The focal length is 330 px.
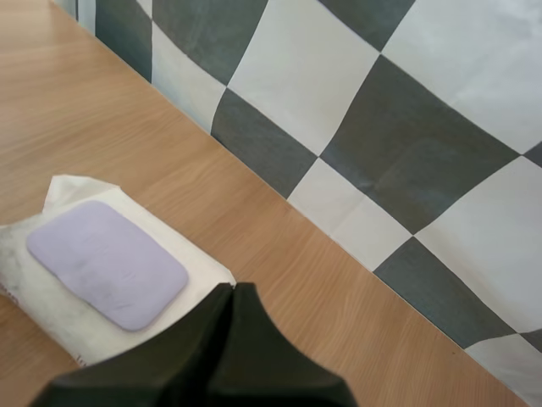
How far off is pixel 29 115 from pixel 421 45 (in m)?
0.434

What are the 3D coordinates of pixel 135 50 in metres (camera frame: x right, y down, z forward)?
(-0.216, -0.245, 0.511)

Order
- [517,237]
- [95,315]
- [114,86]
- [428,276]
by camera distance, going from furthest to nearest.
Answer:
[114,86], [428,276], [517,237], [95,315]

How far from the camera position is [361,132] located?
37.1 cm

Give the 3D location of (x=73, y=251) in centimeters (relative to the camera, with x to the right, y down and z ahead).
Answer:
(-14.9, 3.3, 24.2)

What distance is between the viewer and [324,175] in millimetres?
433

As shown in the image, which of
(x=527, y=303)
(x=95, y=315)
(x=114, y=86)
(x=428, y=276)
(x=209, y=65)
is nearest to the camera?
(x=95, y=315)

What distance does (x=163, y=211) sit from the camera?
0.383 metres

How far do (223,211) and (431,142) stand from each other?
249mm

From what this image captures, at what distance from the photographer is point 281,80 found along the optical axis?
398mm

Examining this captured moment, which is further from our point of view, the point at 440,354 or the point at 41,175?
the point at 440,354

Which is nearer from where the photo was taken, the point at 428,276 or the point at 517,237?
the point at 517,237

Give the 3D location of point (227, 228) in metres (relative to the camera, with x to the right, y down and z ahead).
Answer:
(-0.056, 0.027, 0.403)

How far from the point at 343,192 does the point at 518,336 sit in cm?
26.1

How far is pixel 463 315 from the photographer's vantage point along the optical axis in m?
0.410

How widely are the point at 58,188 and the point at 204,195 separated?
161mm

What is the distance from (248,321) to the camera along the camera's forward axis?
3.29 inches

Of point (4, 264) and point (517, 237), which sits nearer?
point (4, 264)

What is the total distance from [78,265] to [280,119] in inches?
11.39

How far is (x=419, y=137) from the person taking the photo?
1.083 feet

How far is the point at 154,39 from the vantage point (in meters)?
0.475

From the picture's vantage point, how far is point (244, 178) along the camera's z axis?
46.5 cm

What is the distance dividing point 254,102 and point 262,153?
7.0cm
